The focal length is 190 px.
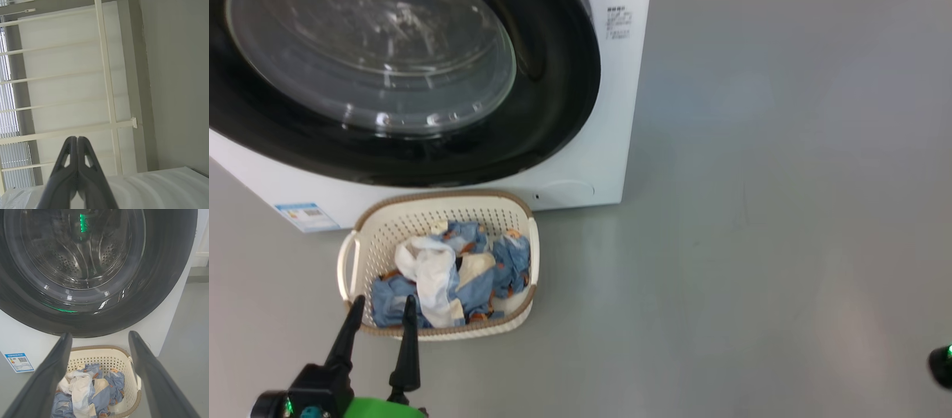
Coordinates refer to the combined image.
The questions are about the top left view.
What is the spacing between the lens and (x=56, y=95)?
114.3 centimetres

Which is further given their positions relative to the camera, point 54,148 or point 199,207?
point 54,148

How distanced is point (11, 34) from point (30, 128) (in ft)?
1.909

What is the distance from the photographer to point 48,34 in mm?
1132

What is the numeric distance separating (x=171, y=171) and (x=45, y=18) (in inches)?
40.88

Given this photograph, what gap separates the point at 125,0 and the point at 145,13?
14.5cm

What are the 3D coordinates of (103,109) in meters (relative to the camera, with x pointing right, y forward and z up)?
(-0.011, 1.182, -0.034)

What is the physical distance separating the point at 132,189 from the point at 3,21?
3.754ft

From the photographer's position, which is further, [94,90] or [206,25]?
[94,90]

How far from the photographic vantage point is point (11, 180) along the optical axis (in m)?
1.088

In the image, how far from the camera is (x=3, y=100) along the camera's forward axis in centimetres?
107.7

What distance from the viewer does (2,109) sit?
3.541 feet

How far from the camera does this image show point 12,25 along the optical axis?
43.36 inches

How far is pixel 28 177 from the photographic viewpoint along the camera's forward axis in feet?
3.578

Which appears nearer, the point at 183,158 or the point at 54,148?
the point at 183,158

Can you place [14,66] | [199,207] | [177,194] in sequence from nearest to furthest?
1. [199,207]
2. [177,194]
3. [14,66]

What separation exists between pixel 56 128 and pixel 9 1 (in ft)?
2.676

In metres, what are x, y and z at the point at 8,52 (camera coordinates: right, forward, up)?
(-0.578, 1.092, 0.313)

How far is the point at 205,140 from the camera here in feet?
2.577

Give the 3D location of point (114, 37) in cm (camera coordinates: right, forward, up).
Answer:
(5.4, 119.8, 39.8)

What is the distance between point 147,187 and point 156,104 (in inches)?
23.03

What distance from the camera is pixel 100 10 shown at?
1.144 metres

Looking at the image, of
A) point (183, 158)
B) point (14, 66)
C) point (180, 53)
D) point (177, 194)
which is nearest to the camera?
point (177, 194)
